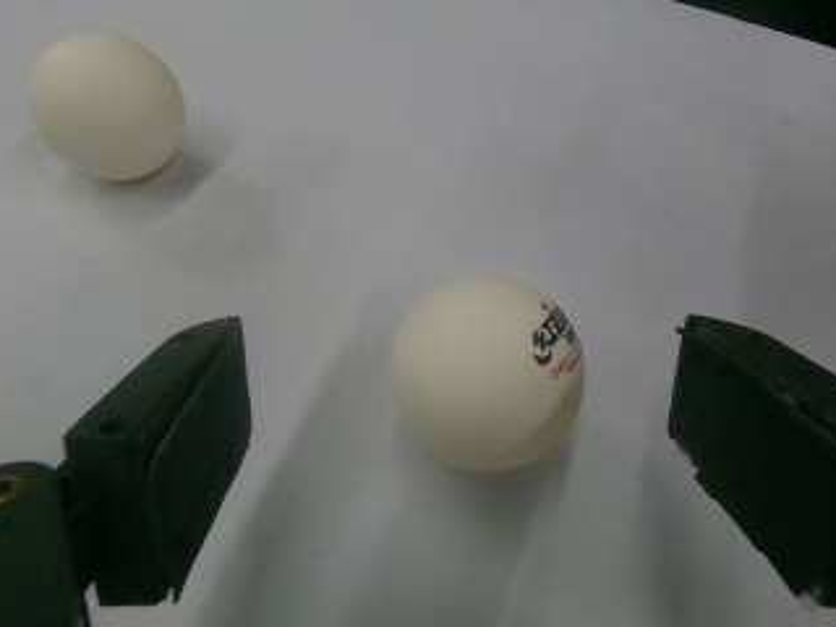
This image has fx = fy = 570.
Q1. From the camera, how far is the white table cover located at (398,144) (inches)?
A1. 7.7in

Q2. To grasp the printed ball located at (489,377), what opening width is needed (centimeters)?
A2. 3.6cm

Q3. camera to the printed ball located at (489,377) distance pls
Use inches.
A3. 3.9in

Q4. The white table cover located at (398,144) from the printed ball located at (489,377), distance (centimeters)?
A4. 11.9cm

